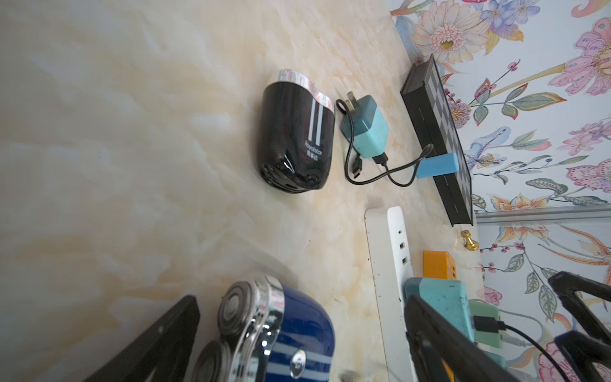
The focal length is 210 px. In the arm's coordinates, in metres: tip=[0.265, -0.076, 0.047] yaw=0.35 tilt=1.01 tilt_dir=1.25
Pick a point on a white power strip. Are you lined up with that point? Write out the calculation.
White power strip: at (385, 223)
Going straight down, the gripper lands at: (296, 306)
Error right in the picture ≈ 0.131 m
Error up in the picture ≈ 0.044 m
Picture right, in the arm's axes = (cos(yaw), sin(yaw)) = (cos(0.35), sin(0.35)) = (0.939, 0.343)
Picture up, in the arm's axes = (-sin(yaw), cos(yaw)) = (-0.343, 0.939)
Move = error right × picture right + error up × picture up = 0.131 × (0.939, 0.343) + 0.044 × (-0.343, 0.939) = (0.108, 0.086) m
New position = tip + move = (0.265, -0.076) + (0.108, 0.086) = (0.373, 0.010) m
Distance to move = √(0.108² + 0.086²) = 0.138 m
Lined up (within 0.02 m)? 0.138 ≥ 0.02, so no
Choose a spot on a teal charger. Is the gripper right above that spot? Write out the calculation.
Teal charger: at (370, 123)
Going straight down, the gripper lands at: (296, 306)
Error right in the picture ≈ 0.099 m
Error up in the picture ≈ 0.128 m
Picture right, in the arm's axes = (cos(yaw), sin(yaw)) = (cos(0.35), sin(0.35)) = (0.939, 0.343)
Picture up, in the arm's axes = (-sin(yaw), cos(yaw)) = (-0.343, 0.939)
Move = error right × picture right + error up × picture up = 0.099 × (0.939, 0.343) + 0.128 × (-0.343, 0.939) = (0.049, 0.154) m
New position = tip + move = (0.265, -0.076) + (0.049, 0.154) = (0.314, 0.078) m
Distance to move = √(0.049² + 0.154²) = 0.162 m
Lined up (within 0.02 m)? 0.162 ≥ 0.02, so no
